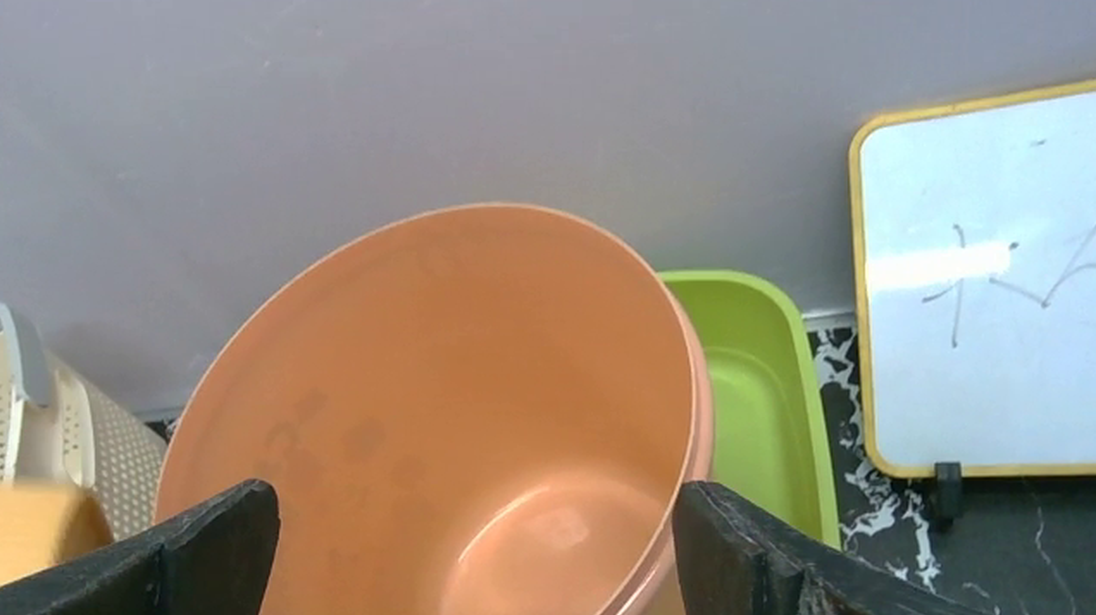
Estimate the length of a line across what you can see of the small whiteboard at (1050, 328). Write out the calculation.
Physical span ≈ 20.9 cm
Edges: (1046, 90), (1053, 472)
Span in the image = √((1053 − 1046)² + (472 − 90)²) = 382 px
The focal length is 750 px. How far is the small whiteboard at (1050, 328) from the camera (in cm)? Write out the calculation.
Depth = focal length × physical span ÷ span in the image = 750 × 20.9 ÷ 382 = 41.0 cm
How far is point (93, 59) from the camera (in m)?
0.45
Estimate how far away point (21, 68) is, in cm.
46.2
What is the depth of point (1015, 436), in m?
0.42
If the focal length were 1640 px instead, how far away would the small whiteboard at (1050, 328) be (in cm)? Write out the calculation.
Depth = focal length × physical span ÷ span in the image = 1640 × 20.9 ÷ 382 = 89.7 cm
